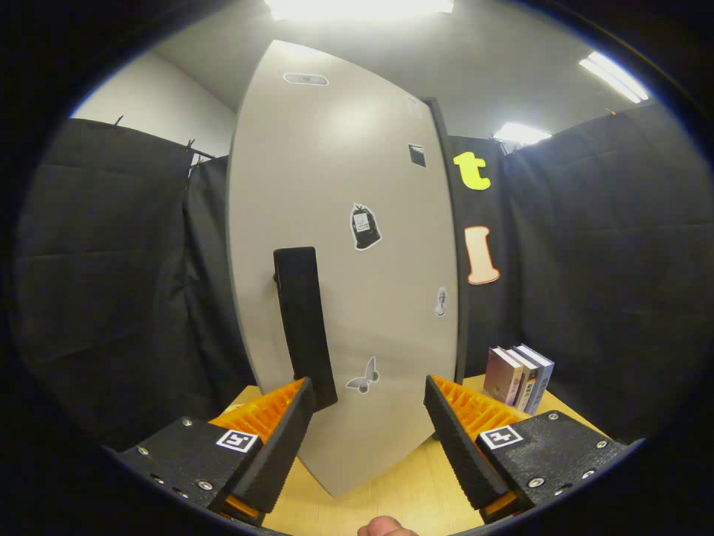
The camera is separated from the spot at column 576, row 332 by 680 millimeters.
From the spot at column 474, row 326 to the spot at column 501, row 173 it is 947 millimeters.
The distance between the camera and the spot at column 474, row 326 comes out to 995 millimeters.
